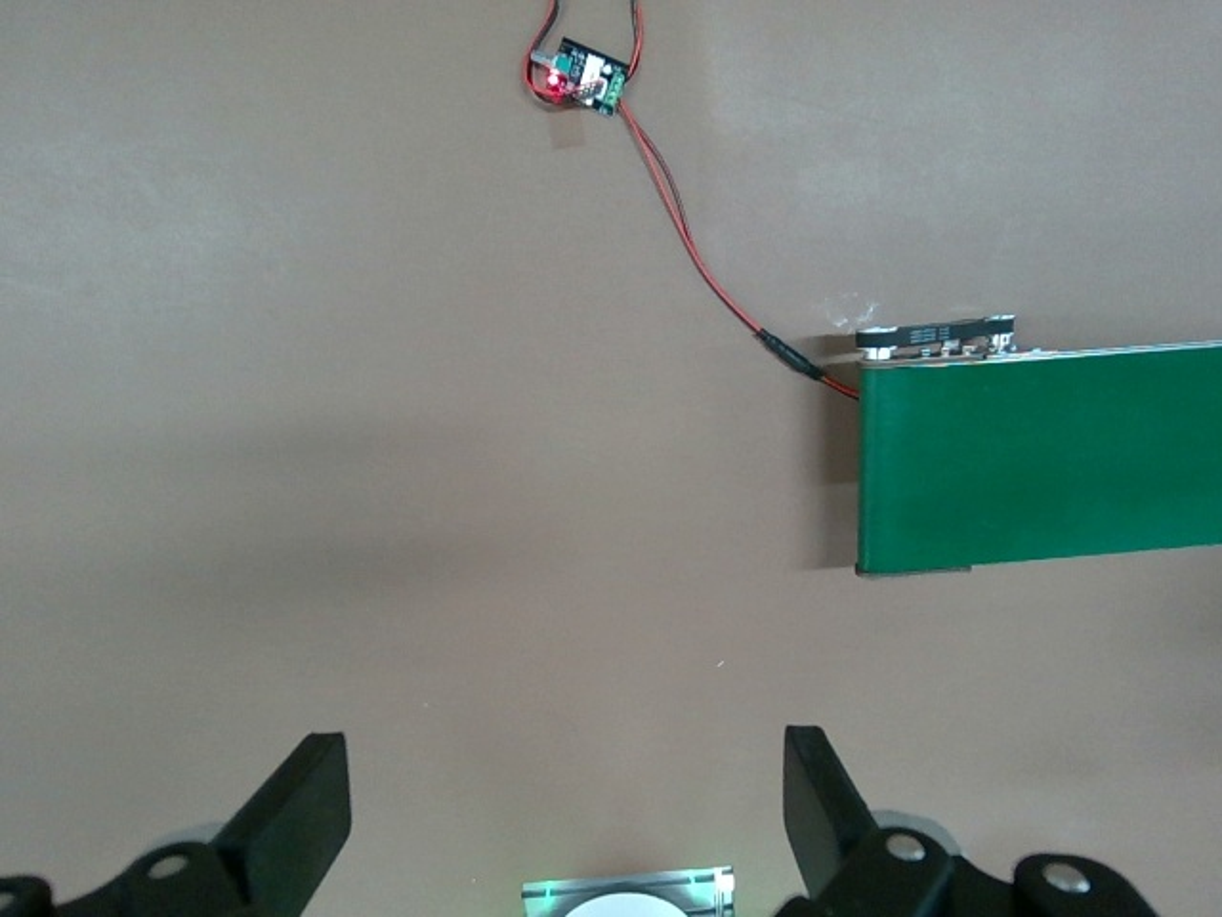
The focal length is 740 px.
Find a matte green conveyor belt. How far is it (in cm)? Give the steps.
Pixel: (1020, 457)
Endpoints: (1033, 354), (1045, 556)
Span in the image = sqrt((1045 - 1033)^2 + (556 - 354)^2) = 202 px
Real span: about 14.7 cm
Depth = focal length * real span / span in the image = 740 * 14.7 / 202 = 53.9 cm
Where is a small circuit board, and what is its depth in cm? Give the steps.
Pixel: (587, 77)
Endpoints: (551, 63), (622, 91)
Span in the image = sqrt((622 - 551)^2 + (91 - 63)^2) = 76 px
Real span: about 5.1 cm
Depth = focal length * real span / span in the image = 740 * 5.1 / 76 = 49.7 cm
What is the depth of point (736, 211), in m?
0.54
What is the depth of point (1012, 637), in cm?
63.3
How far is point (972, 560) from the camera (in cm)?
53.3
